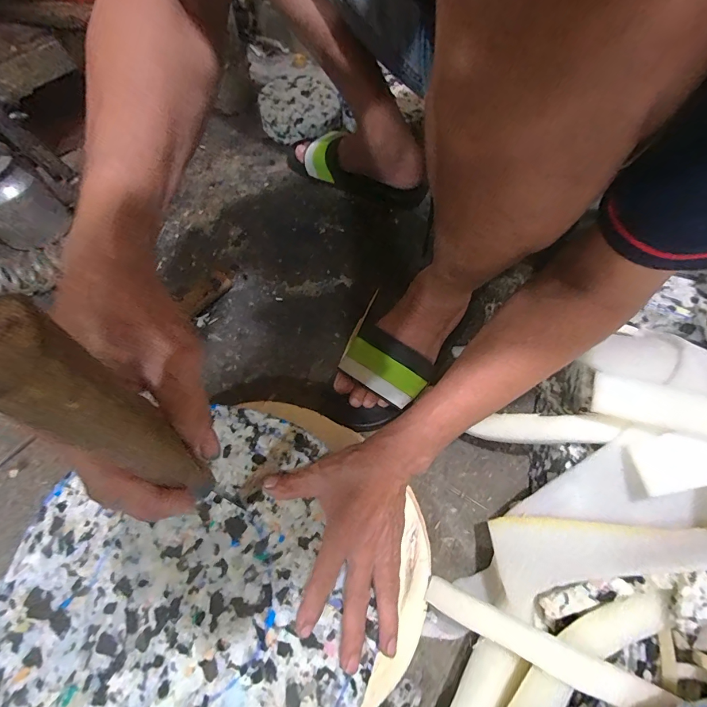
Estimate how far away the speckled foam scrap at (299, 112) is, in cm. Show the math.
Edges: (259, 117), (339, 97)
Physical span ≈ 16.1 cm
Span in pixels = √((339 − 259)² + (117 − 97)²) = 82 px
Focal length ≈ 380 px
Depth = focal length × physical span / span in pixels = 380 × 16.1 / 82 = 74.6 cm
